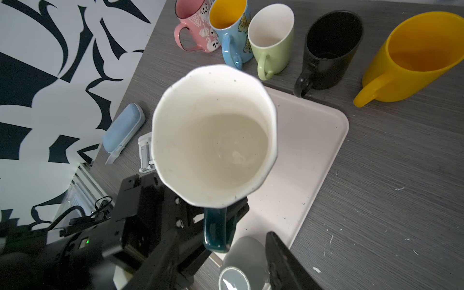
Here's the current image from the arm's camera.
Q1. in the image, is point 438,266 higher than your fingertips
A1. no

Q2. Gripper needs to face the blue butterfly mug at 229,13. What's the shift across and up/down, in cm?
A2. 2.3 to the right, 17.2 up

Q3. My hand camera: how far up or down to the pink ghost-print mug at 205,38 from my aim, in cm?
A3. 13.1 up

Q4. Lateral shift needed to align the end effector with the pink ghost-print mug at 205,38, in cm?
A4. 3.5 to the left

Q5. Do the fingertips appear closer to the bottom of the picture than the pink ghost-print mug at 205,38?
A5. yes

